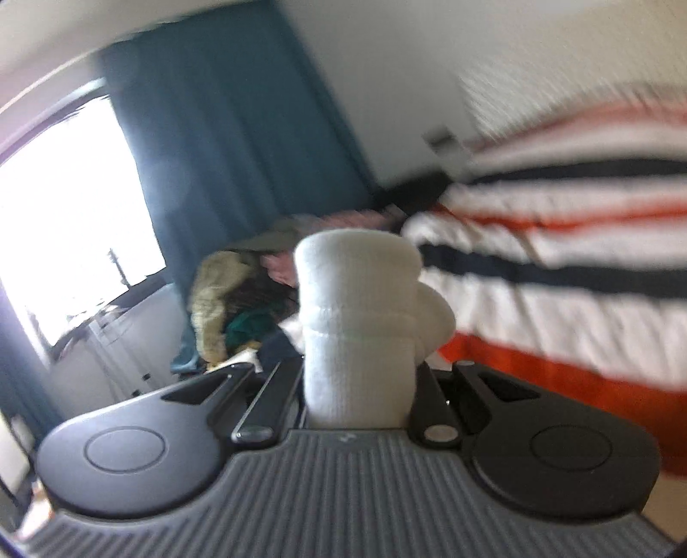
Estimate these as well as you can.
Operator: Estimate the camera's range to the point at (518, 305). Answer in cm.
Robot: About 39.1 cm
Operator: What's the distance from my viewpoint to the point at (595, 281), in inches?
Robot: About 12.9 in
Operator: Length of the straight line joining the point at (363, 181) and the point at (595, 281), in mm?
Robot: About 1821 mm
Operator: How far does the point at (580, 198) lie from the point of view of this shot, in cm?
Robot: About 54.7 cm
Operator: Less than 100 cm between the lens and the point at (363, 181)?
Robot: No
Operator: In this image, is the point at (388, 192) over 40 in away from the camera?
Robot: Yes
